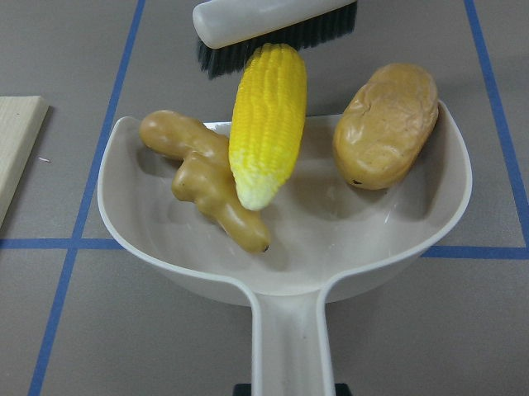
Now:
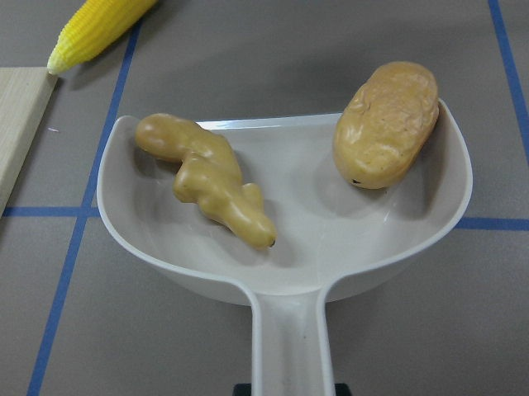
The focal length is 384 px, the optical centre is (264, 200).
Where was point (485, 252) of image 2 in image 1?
[472, 280]
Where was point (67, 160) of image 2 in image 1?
[58, 190]
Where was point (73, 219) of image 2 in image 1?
[64, 251]
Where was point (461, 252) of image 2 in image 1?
[448, 281]
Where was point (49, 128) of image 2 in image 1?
[39, 158]
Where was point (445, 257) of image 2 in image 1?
[433, 287]
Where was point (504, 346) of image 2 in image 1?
[492, 376]
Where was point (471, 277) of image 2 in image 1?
[458, 307]
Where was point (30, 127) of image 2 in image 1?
[20, 157]
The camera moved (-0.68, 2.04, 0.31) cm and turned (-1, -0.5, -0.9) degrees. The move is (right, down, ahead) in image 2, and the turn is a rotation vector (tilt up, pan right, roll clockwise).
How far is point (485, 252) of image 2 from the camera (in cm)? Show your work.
Same point in image 1: (472, 280)
Lens distortion: small
Corrected for the turn = (472, 280) rotated by (1, 0.5, 0.9) degrees = (474, 277)
Parallax in y = 277 - 252 = 25 px
Pixels from centre = 277 - 200 = 77 px
Depth = (focal length * move down - pixels from centre * move ahead) / parallax = (384 * 2.04 - 77 * 0.31) / 25 = (783.36 - 23.87) / 25 = 759.49 / 25 = 30.4 cm
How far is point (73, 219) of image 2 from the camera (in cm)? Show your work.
Same point in image 1: (64, 251)
Lens distortion: small
Corrected for the turn = (64, 251) rotated by (1, 0.5, 0.9) degrees = (68, 241)
Parallax in y = 241 - 219 = 22 px
Pixels from centre = 241 - 200 = 41 px
Depth = (focal length * move down - pixels from centre * move ahead) / parallax = (384 * 2.04 - 41 * 0.31) / 22 = (783.36 - 12.71) / 22 = 770.65 / 22 = 35.0 cm
